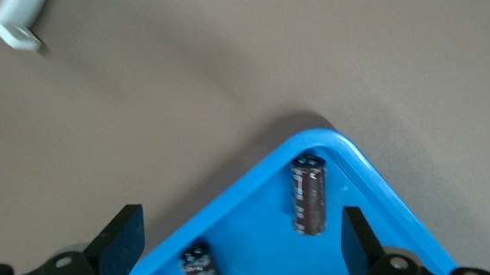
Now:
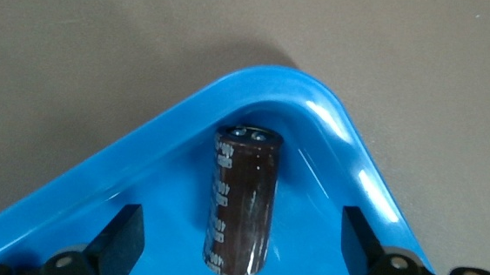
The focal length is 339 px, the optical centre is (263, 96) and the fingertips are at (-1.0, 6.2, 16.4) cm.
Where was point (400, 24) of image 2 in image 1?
[383, 90]
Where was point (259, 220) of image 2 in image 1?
[319, 205]
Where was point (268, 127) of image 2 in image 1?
[316, 155]
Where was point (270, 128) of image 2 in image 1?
[317, 155]
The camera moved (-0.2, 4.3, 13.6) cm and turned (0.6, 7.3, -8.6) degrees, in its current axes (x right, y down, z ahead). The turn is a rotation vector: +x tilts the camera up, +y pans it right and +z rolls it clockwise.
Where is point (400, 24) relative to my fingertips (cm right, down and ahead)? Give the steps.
In image 1: (383, 90)
Lens distortion: small
Without the rotation = (383, 90) rotated by (-0.6, -7.3, 8.6) degrees = (336, 108)
Disparity in y = 108 - 24 = 84 px
Pixels from centre = 108 - 96 = 12 px
Depth = (focal length * move down - pixels from centre * move ahead) / disparity = (339 * 4.3 - 12 * 13.6) / 84 = (1457.7 - 163.2) / 84 = 1294.5 / 84 = 15.4 cm
Right of the camera = (x - centre x) * depth / focal length = (400 - 263) * 15.4 / 339 = 6.2 cm
Down from the camera = (y - centre y) * depth / focal length = (24 - 96) * 15.4 / 339 = -3.3 cm
Offset = (right, down, depth) - fingertips = (6.2, -3.3, 15.4) - (-1.0, 6.2, 16.4) = (7.2, -9.5, -1.0) cm
Is that point where the fingertips would close? no
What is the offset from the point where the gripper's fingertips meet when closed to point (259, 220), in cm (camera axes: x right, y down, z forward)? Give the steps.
In image 1: (319, 205)
Lens distortion: small
Without the rotation = (319, 205) rotated by (-0.6, -7.3, 8.6) degrees = (259, 212)
Disparity in y = 212 - 220 = -8 px, too small to triangulate
Depth by eye ≈ 13.7 cm
Right of the camera = (x - centre x) * depth / focal length = (259 - 263) * 13.7 / 339 = -0.2 cm
Down from the camera = (y - centre y) * depth / focal length = (220 - 96) * 13.7 / 339 = 5.0 cm
Offset = (right, down, depth) - fingertips = (-0.2, 5.0, 13.7) - (-1.0, 6.2, 16.4) = (0.8, -1.2, -2.7) cm
Is that point where the fingertips would close? maybe
